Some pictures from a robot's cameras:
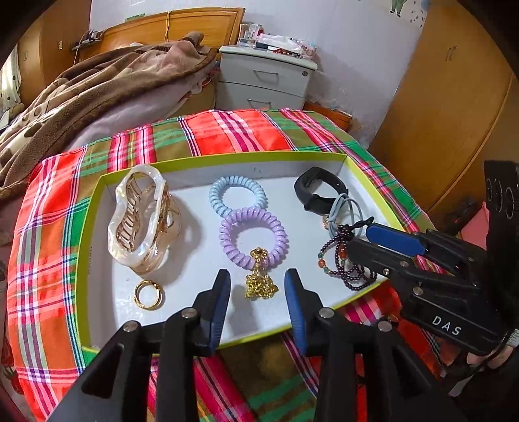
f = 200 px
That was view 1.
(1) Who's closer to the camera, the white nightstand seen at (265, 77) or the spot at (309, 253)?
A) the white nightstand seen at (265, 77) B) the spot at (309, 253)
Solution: B) the spot at (309, 253)
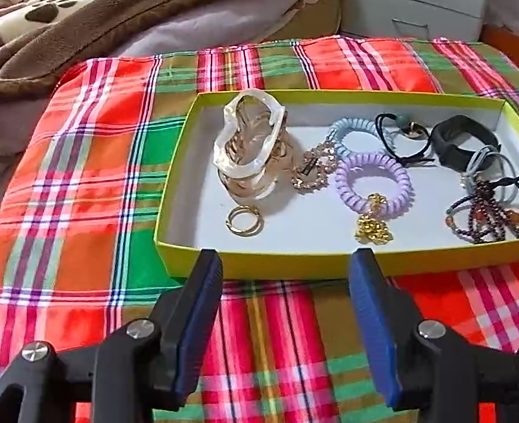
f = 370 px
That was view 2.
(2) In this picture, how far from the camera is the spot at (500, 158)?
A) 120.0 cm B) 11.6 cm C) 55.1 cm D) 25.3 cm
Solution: D) 25.3 cm
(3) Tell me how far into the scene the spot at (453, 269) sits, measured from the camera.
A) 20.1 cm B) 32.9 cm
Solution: A) 20.1 cm
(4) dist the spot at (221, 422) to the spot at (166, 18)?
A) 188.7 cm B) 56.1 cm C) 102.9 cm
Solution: B) 56.1 cm
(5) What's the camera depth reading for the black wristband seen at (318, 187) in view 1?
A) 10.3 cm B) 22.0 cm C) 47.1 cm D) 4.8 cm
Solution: B) 22.0 cm
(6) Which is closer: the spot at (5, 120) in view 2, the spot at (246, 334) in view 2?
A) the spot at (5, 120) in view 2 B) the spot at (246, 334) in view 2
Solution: B) the spot at (246, 334) in view 2
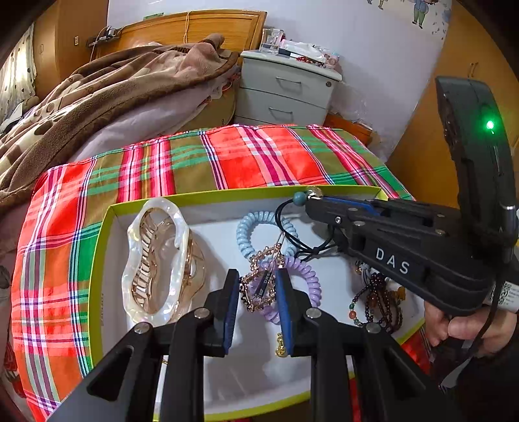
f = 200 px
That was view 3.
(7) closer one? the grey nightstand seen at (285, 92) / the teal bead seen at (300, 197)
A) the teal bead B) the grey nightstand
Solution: A) the teal bead
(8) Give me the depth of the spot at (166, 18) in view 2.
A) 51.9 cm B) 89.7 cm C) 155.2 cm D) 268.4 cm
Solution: A) 51.9 cm
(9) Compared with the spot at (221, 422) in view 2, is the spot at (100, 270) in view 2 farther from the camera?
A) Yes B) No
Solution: A) Yes
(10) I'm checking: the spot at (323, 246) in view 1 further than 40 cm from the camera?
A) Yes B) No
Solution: B) No
